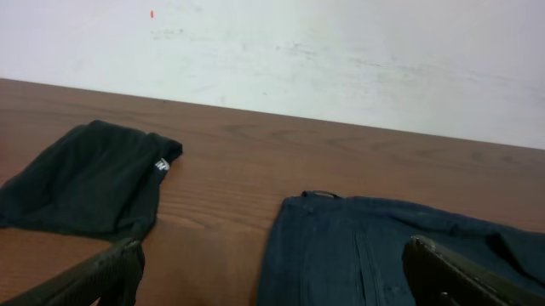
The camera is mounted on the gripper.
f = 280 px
Aligning the TCP with the black garment seen at (83, 191) requires a shift to the left.
Ignoring sideways offset, the black garment seen at (83, 191) is ahead of the fingertips along the tool axis by 7.1 inches.
